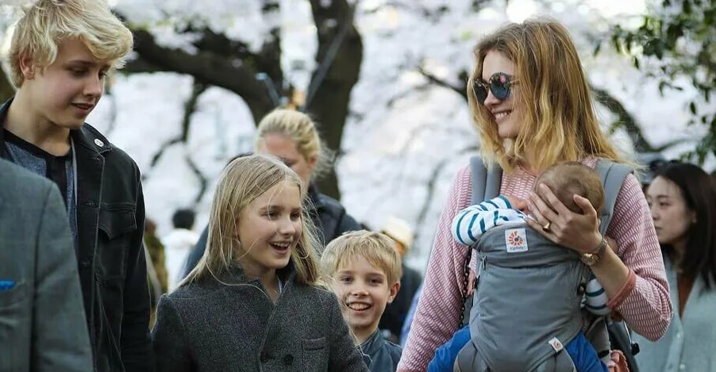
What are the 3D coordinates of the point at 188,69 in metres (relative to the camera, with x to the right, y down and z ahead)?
(-1.91, -1.31, 13.90)

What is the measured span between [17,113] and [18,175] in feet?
2.58

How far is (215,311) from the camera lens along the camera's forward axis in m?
3.91

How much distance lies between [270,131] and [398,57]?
1401 centimetres

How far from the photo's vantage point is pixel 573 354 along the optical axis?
3547 mm

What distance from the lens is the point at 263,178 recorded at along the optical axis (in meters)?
4.12

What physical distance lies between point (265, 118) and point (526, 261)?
2.91 meters

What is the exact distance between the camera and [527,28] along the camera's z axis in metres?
3.96

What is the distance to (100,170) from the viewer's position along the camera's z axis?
361cm

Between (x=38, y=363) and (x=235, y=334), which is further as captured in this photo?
(x=235, y=334)

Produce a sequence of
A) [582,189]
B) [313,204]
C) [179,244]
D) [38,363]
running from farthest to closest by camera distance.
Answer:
[179,244]
[313,204]
[582,189]
[38,363]

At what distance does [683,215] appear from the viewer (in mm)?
6324

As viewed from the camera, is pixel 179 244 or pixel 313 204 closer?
pixel 313 204

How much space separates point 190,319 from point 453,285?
2.79 ft

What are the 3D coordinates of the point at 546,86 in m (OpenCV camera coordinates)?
(0.59, -0.31, 3.87)

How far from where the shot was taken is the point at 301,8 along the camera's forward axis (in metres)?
19.6

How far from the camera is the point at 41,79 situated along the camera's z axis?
350 cm

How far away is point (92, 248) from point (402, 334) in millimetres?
3720

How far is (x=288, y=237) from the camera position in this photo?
4.04m

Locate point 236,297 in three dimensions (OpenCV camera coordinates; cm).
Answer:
(-39, 36, 397)

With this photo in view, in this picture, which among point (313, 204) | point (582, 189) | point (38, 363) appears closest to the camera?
point (38, 363)

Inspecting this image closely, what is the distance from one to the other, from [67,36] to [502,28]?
1401mm

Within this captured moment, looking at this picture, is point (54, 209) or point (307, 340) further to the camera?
point (307, 340)
